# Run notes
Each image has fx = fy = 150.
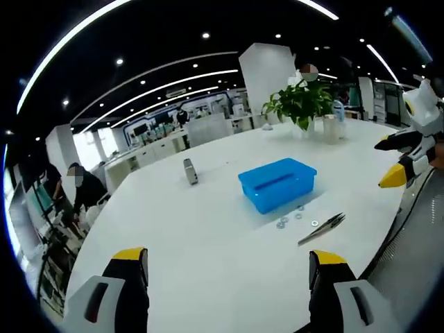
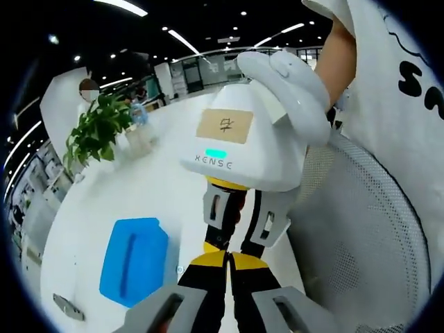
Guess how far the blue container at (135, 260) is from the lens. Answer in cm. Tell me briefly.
I'd estimate 22.1 centimeters.

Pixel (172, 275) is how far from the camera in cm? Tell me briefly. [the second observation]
Somewhere near 20.2 centimeters.

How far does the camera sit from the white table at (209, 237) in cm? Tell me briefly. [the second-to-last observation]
Depth: 28.4 centimeters.

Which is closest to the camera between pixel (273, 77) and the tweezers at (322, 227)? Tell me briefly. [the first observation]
The tweezers at (322, 227) sits closer.

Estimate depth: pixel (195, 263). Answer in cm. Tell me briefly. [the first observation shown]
About 22.9 centimeters from the camera.

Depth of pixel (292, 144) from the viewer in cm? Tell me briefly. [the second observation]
Estimated at 6.4 centimeters.

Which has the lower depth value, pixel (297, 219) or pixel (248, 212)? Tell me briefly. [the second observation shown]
Pixel (297, 219), I think.

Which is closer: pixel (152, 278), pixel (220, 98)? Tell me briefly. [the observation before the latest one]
It's pixel (152, 278).

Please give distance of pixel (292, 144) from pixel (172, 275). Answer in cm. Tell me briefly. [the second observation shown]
About 26.3 centimeters, straight-line.

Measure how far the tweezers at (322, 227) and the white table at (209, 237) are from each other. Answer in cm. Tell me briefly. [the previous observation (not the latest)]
My estimate is 22.5 centimeters.

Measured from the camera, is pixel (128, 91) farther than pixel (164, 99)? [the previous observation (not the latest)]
no

